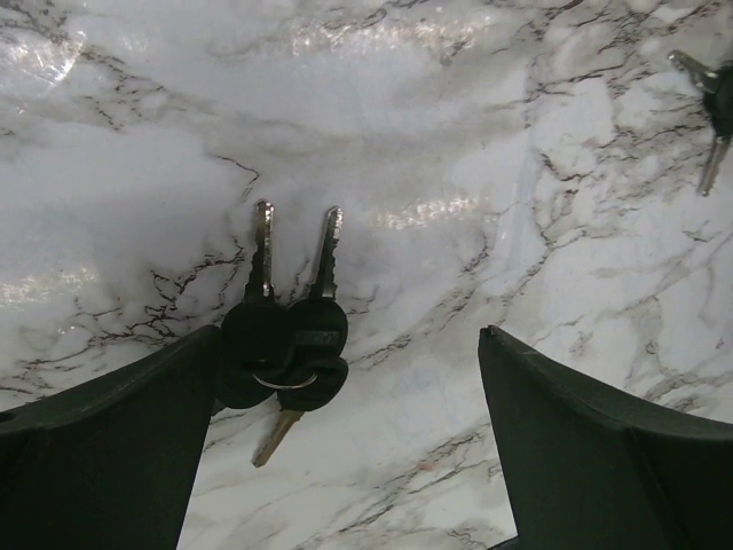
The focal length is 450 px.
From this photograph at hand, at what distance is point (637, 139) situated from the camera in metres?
0.20

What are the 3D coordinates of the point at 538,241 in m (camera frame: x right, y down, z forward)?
(0.077, -0.018, 0.204)

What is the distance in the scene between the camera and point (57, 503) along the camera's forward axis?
0.233 feet

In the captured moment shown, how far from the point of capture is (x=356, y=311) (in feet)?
0.60

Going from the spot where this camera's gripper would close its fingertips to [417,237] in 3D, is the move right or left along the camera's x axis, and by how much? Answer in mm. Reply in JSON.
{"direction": "right", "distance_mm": 26}

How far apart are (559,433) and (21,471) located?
9.1cm

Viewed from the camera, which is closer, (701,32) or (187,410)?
(187,410)

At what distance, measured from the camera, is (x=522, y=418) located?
4.26 inches

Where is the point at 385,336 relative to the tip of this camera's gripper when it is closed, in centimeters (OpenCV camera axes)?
(1.3, 0.5, 4.3)

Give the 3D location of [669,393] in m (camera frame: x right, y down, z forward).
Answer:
(0.200, 0.075, 0.296)

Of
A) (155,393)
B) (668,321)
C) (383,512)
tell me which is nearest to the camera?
(155,393)

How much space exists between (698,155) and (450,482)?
21.3cm

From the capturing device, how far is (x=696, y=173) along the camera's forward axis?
0.23m

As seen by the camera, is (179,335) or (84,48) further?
(179,335)

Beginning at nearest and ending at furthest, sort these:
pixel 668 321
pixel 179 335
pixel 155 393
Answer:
pixel 155 393 → pixel 179 335 → pixel 668 321

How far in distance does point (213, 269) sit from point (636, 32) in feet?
0.63

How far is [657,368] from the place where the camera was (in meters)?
0.28

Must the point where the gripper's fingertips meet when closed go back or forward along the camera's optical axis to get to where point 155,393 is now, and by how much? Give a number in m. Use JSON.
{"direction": "back", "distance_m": 0.046}

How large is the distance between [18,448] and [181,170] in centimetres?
9.7

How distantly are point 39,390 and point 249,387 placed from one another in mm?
68

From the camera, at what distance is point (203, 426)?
13.2cm

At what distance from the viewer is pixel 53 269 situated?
13.7cm

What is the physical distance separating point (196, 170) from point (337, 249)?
56 mm

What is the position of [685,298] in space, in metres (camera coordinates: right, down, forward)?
(0.187, 0.011, 0.263)

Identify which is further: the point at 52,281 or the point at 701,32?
the point at 701,32

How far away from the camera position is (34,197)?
0.421 ft

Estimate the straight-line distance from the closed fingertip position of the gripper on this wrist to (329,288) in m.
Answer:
0.03
